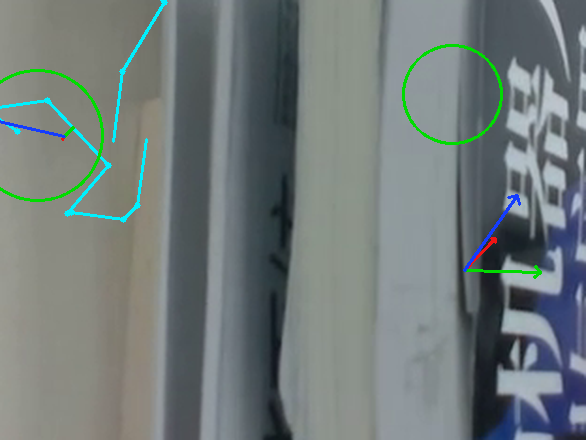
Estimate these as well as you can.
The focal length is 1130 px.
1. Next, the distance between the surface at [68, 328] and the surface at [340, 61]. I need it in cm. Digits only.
10.0
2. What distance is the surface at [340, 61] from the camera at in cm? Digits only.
20.2
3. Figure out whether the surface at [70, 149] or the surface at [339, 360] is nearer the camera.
surface at [339, 360]
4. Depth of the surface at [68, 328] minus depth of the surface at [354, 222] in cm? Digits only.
6.4
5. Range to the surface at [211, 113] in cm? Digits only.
23.2
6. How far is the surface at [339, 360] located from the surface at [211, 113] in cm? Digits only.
6.3
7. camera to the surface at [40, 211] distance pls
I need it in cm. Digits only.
25.9
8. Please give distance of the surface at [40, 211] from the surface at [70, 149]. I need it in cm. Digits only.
1.8
